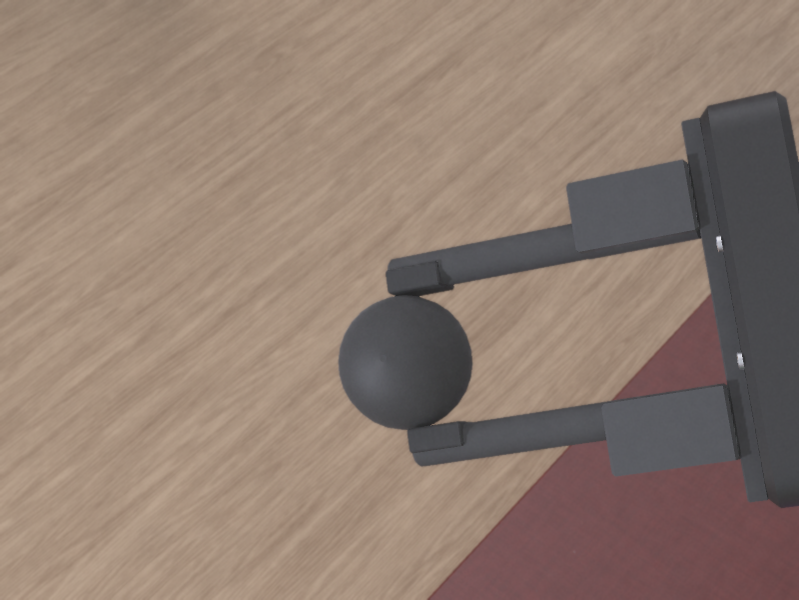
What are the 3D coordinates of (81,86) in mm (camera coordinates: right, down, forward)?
(-531, -356, 2095)

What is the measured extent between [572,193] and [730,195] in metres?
0.047

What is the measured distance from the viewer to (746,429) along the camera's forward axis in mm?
359

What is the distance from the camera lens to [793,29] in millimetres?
2124

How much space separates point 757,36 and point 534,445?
1.889 m

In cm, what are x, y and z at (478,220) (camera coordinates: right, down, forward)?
(11.6, -11.6, 184.1)

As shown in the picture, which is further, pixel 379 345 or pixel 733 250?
pixel 379 345

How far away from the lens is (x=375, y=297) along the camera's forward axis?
5.728 feet

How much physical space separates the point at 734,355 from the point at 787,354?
1.8 cm

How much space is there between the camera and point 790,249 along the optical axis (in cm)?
35.1

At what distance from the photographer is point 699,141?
372mm

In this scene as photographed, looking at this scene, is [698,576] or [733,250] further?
[698,576]

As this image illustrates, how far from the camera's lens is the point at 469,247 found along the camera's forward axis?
39.1 cm

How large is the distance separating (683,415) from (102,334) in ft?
4.734

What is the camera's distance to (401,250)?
1.806 m

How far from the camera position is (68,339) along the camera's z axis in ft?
5.628

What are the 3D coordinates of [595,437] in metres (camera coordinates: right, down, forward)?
(0.058, 0.041, 0.373)

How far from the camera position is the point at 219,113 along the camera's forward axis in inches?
80.01

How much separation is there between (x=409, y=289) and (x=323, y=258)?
141.3 centimetres

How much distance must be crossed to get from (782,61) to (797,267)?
183.4 cm

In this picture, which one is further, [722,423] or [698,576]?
[698,576]

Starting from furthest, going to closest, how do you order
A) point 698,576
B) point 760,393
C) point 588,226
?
1. point 698,576
2. point 588,226
3. point 760,393

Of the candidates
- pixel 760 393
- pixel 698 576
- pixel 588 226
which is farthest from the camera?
pixel 698 576
